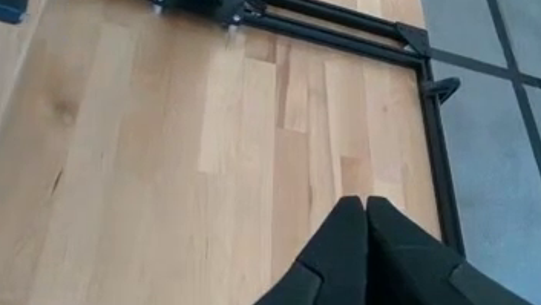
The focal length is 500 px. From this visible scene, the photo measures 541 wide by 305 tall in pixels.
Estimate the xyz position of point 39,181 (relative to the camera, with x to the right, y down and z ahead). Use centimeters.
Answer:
(-24.1, 3.0, 53.6)

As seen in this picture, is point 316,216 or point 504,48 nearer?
point 316,216

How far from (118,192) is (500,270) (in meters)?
1.606

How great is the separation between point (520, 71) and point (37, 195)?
2396mm

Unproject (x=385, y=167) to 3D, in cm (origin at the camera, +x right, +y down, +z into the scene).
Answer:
(16.2, 2.1, 68.9)

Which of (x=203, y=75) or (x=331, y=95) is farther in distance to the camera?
(x=331, y=95)

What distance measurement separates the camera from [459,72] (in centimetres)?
219.6

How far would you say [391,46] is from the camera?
0.803 meters

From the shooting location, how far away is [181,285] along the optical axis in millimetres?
529

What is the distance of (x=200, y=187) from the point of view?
0.590m

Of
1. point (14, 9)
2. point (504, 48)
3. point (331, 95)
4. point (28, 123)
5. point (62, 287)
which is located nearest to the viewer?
point (14, 9)

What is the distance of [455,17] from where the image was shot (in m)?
2.391

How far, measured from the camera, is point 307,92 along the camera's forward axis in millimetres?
711

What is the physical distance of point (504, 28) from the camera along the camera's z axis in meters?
2.495

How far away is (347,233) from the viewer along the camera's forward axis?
0.084 m

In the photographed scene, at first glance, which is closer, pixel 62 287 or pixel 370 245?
pixel 370 245

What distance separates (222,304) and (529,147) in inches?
78.33

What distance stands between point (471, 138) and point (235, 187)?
1670 millimetres

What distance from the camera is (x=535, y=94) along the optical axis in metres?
2.317

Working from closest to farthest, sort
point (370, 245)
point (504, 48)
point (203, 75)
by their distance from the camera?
point (370, 245) < point (203, 75) < point (504, 48)

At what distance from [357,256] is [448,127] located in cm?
206.0

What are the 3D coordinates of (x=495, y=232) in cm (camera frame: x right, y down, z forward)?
(85.4, 30.2, 182.8)

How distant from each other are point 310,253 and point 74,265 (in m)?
0.484
